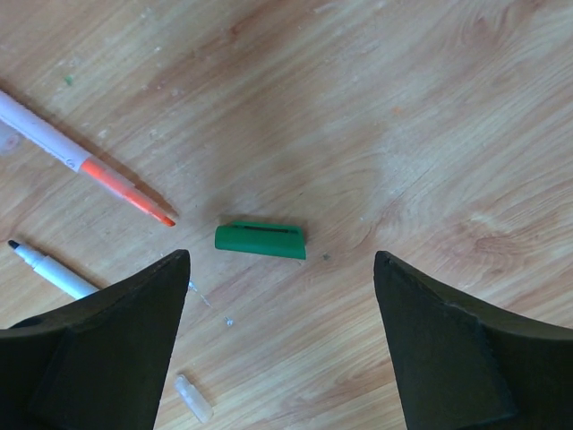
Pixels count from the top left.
[request] depth from camera for pixel [456, 234]
(in cm) Number only.
[reply] 16.4
[request] Farther one, pixel [135, 408] or pixel [353, 226]?
[reply] pixel [353, 226]
[request] which of pixel [313, 46] and pixel [97, 186] does the camera see from farther away
[reply] pixel [97, 186]
[request] Distance of pixel [81, 269] from the lens, in cm? Number only.
[reply] 17.6
[request] Pixel [141, 161] is how far from the camera, in cm? Number only.
[reply] 15.3
